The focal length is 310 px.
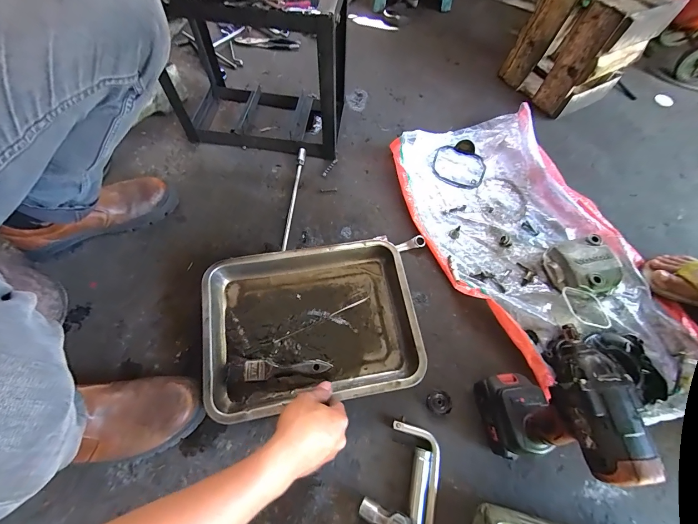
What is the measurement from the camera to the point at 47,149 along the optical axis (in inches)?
14.60

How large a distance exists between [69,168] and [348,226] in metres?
0.465

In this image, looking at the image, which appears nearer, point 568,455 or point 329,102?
point 568,455

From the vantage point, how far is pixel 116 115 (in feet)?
1.325

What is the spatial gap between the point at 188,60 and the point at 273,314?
0.891m

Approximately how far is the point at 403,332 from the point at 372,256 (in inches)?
6.07

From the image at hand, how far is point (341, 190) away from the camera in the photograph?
71.2 cm

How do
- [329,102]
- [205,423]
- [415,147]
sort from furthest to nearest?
1. [415,147]
2. [329,102]
3. [205,423]

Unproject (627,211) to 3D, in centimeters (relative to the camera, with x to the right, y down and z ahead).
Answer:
(66.6, -12.2, 73.8)

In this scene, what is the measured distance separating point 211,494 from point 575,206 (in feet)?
2.726

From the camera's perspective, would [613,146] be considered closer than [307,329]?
No

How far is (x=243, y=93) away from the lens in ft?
2.811

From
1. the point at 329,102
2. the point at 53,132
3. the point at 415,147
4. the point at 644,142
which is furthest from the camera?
the point at 644,142

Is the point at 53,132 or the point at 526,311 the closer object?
the point at 53,132

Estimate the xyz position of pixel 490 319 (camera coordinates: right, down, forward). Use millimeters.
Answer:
(271, 109, 587)

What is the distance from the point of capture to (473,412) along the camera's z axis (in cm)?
51.7

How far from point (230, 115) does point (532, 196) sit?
2.597 feet

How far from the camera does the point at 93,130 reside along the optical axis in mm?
410

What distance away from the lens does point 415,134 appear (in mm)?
720

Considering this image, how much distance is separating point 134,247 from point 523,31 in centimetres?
110.9

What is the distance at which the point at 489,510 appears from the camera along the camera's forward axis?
1.353ft

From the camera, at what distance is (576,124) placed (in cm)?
85.3

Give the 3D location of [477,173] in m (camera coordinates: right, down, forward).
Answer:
(0.316, -0.219, 0.761)
